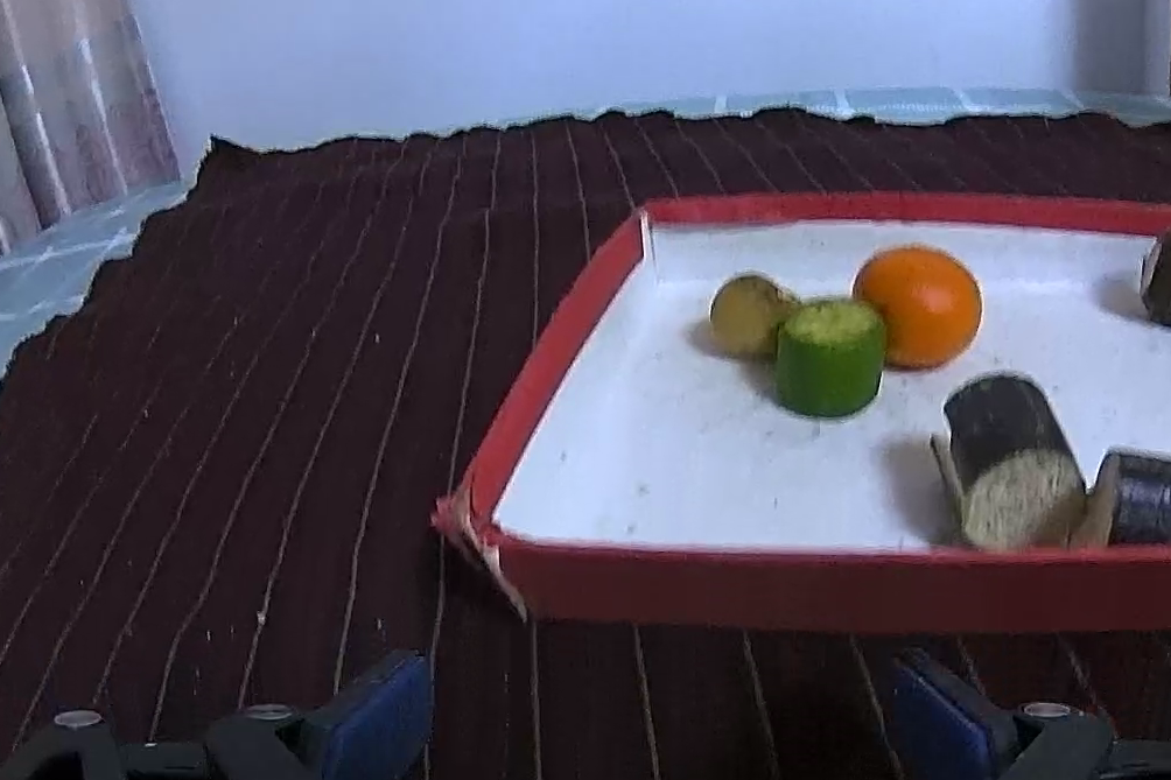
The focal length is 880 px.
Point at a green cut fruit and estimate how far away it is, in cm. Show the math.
Pixel: (833, 344)
Endpoints: (830, 300), (830, 416)
Apparent span = 416 - 300 = 116 px
Actual span ≈ 3.6 cm
Distance = focal length · actual span / apparent span = 880 · 3.6 / 116 = 27.3 cm
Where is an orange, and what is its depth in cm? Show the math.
Pixel: (931, 307)
Endpoints: (895, 248), (950, 359)
Apparent span = √((950 - 895)² + (359 - 248)²) = 124 px
Actual span ≈ 4.0 cm
Distance = focal length · actual span / apparent span = 880 · 4.0 / 124 = 28.4 cm
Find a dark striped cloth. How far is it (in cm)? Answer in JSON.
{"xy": [179, 522], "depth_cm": 25.7}
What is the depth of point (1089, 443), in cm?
23.7
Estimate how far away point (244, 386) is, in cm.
32.8
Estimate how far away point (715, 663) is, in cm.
19.1
